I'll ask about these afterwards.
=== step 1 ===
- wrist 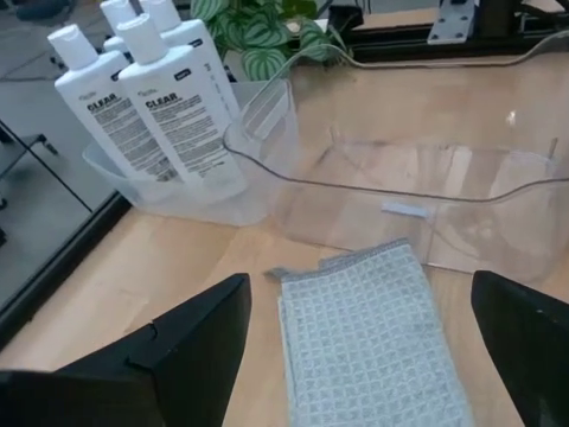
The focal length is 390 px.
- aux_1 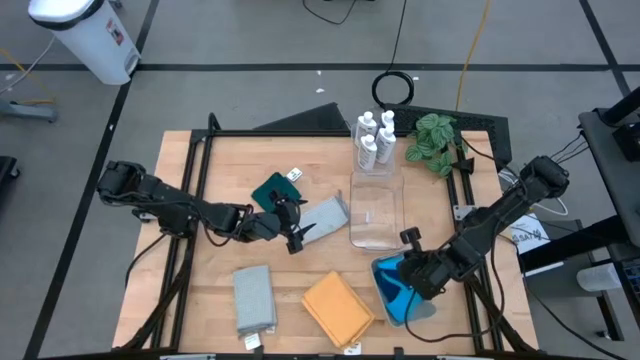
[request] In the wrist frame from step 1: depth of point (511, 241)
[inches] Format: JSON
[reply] {"result_in": 9.3}
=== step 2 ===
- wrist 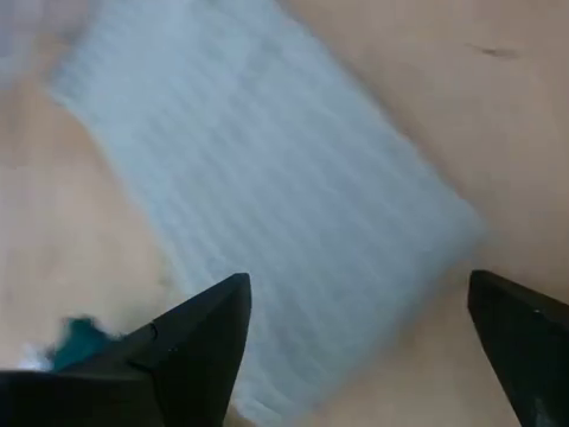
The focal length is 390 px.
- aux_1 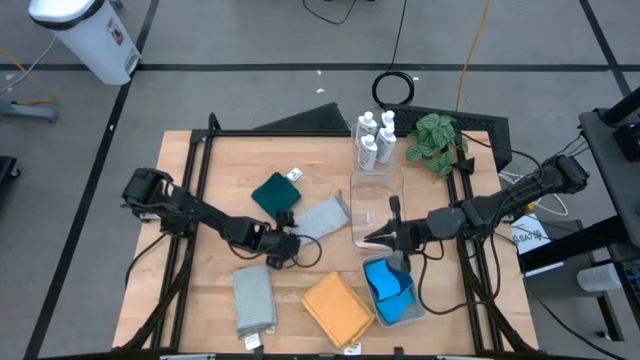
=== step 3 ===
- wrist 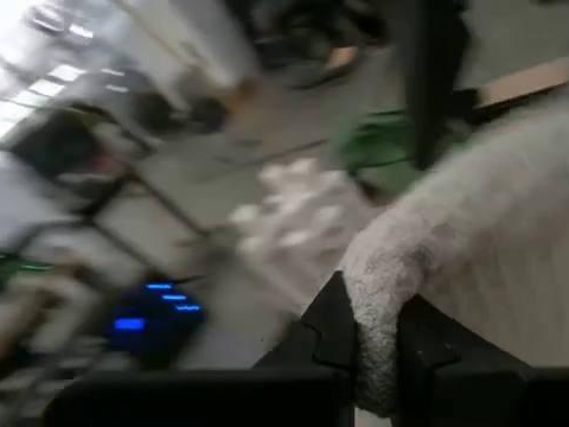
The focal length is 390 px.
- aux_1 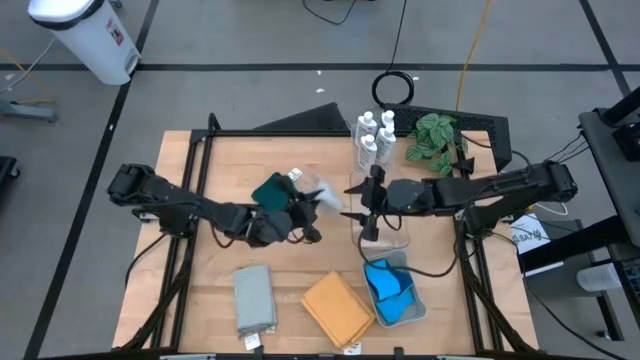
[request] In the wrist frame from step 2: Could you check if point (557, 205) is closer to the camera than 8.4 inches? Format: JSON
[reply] {"result": true}
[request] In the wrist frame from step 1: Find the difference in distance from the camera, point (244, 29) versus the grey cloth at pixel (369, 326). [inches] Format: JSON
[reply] {"result_in": 9.5}
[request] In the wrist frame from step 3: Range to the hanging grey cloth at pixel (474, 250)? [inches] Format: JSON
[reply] {"result_in": 3.9}
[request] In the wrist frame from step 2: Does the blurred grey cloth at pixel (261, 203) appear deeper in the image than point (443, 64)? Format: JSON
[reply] {"result": true}
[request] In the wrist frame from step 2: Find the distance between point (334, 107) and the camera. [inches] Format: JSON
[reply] {"result_in": 5.0}
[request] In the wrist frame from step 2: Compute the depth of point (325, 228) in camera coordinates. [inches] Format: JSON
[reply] {"result_in": 5.0}
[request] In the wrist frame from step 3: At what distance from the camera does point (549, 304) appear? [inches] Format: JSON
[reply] {"result_in": 4.5}
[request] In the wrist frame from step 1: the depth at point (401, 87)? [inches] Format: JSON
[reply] {"result_in": 18.9}
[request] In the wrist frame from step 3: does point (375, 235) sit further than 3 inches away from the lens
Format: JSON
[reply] {"result": true}
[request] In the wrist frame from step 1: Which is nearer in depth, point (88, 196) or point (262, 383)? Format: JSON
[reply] {"result": "point (262, 383)"}
